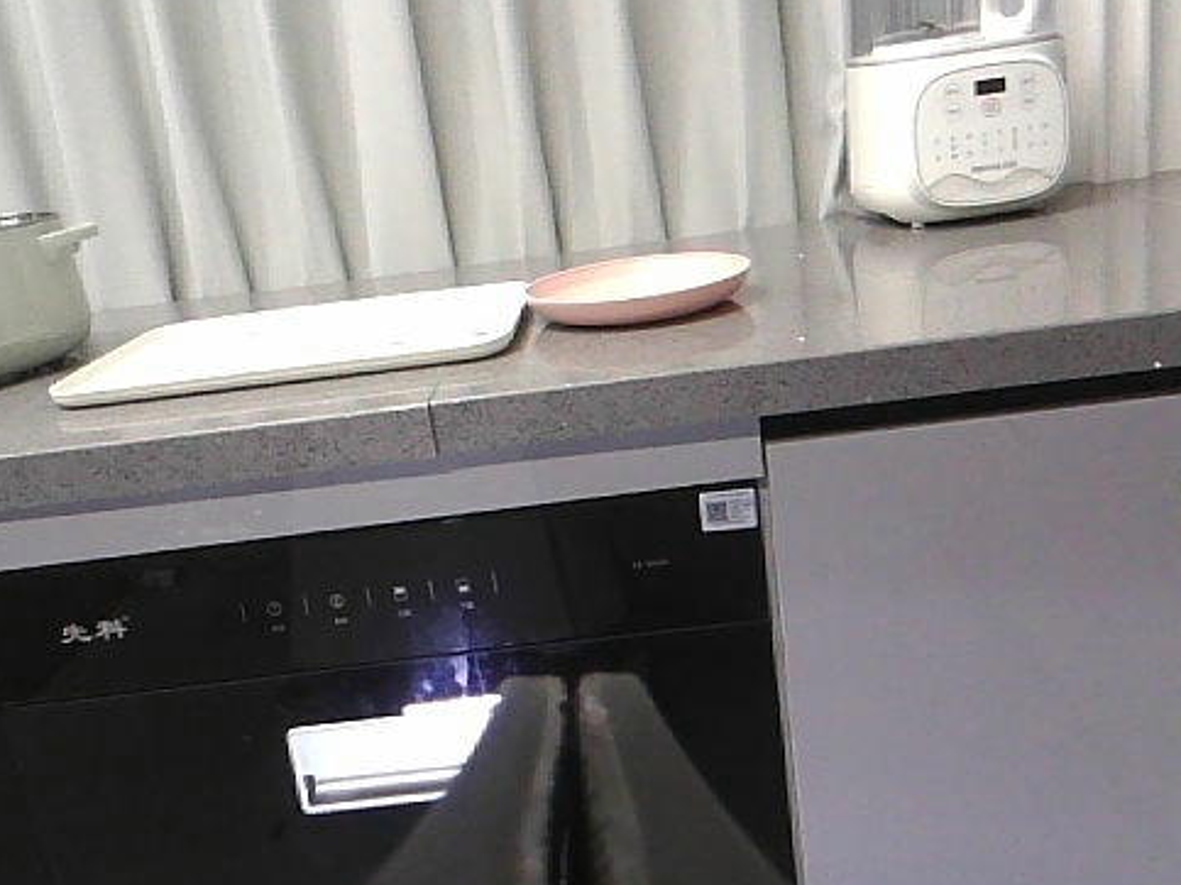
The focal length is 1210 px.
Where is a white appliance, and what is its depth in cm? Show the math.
Location: (957, 91)
Endpoints: (849, 69), (1062, 69)
Apparent size = 1062 − 849 = 213 px
Real size ≈ 19.7 cm
Distance = focal length × real size / apparent size = 1210 × 19.7 / 213 = 111.9 cm
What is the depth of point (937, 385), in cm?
81.1
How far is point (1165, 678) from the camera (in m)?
0.882
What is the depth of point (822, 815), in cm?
92.8
